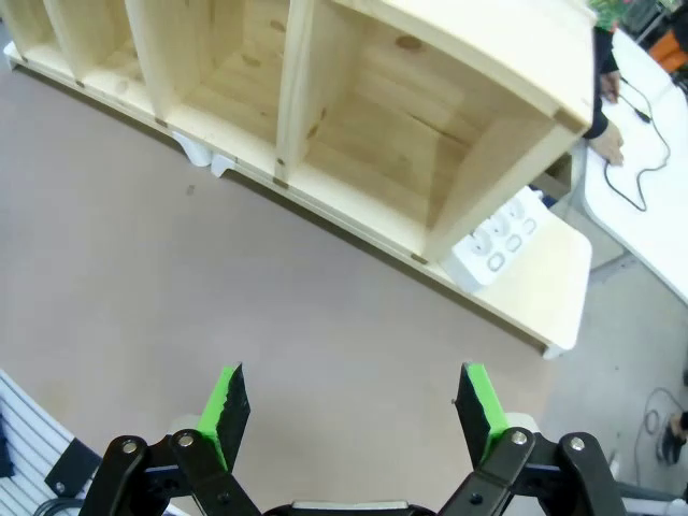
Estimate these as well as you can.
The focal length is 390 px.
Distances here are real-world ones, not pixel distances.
Straight-line distance, the point at 528,290 to the point at 602,414: 1554 mm.
Out of the point at 602,414 and the point at 113,234, closest to the camera is the point at 113,234.
By my estimate, the point at 342,449 is 427 mm from the camera.
Ranking the point at 552,129 and the point at 528,290 by depth, the farther comes out as the point at 528,290.
The estimated distance from the point at 342,449 to the point at 113,234 is 400 mm.
The point at 27,240 has a depth from the camera of 421 mm.
The camera depth at the point at 450,482 is 436 mm.
The distance from the point at 552,129 to the point at 450,482 is 425 mm.
